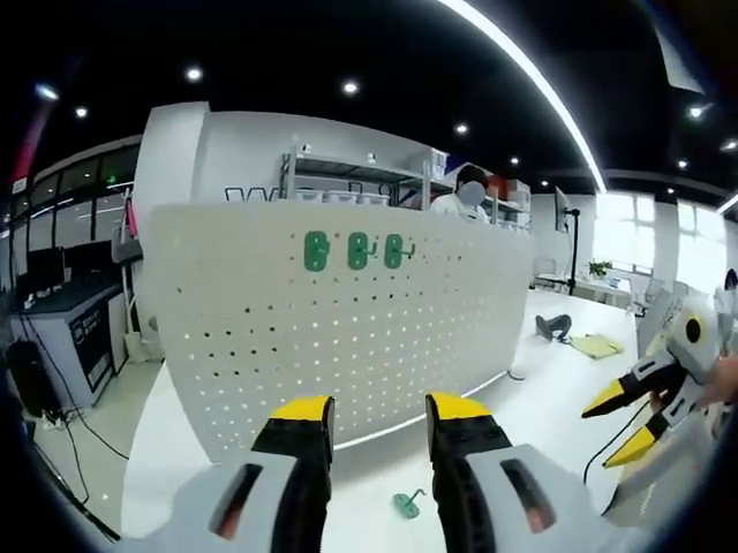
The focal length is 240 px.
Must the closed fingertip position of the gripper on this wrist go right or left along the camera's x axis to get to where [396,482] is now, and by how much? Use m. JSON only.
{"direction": "right", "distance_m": 0.033}

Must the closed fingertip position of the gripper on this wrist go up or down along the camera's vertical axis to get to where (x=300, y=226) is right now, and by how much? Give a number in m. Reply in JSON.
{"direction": "up", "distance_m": 0.110}

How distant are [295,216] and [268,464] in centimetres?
23.7

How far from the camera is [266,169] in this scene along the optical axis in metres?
2.266

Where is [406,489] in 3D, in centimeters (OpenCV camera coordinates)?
(4.4, 29.5, 25.2)

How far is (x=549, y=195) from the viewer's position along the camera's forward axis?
432.6cm

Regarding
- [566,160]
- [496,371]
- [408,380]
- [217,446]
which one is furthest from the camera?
[566,160]

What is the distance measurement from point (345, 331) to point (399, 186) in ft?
10.239

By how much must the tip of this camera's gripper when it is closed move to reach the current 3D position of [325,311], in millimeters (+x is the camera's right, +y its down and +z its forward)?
(-56, -15, 159)

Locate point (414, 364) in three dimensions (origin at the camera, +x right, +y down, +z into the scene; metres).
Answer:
(0.063, 0.133, 0.373)

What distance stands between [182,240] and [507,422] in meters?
0.593

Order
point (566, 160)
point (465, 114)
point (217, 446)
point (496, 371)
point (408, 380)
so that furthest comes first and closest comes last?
1. point (566, 160)
2. point (465, 114)
3. point (496, 371)
4. point (408, 380)
5. point (217, 446)

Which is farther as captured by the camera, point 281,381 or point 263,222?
point 281,381

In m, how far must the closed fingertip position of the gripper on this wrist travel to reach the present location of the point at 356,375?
0.215

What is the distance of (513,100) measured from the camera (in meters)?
2.014

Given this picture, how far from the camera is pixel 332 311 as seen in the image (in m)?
0.287

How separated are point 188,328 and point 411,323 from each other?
0.295 metres

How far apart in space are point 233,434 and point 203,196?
2.588m

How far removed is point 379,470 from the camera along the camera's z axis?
290 millimetres

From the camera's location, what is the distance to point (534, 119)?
2254 millimetres

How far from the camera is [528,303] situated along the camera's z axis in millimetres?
1271

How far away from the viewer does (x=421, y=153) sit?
2.710m

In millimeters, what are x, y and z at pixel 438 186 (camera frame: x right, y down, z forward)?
(799, -1209, 2834)

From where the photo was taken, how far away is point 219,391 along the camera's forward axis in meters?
0.233

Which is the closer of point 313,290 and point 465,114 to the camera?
point 313,290

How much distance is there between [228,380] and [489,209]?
14.186 feet

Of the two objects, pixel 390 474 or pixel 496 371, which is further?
pixel 496 371
